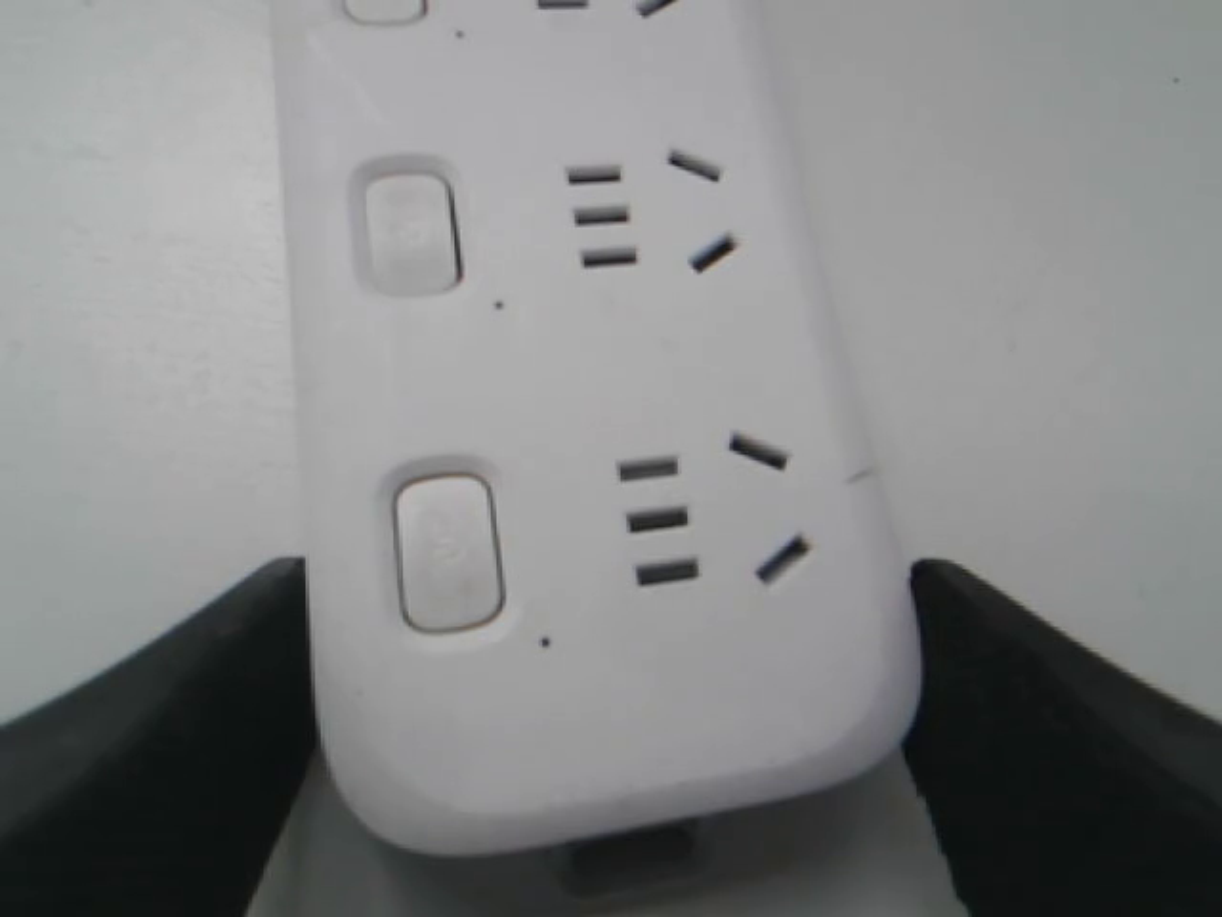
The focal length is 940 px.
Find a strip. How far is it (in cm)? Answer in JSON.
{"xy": [594, 383], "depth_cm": 10.6}
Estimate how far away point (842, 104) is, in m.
0.169
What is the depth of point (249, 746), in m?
0.099
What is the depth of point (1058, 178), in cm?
16.9
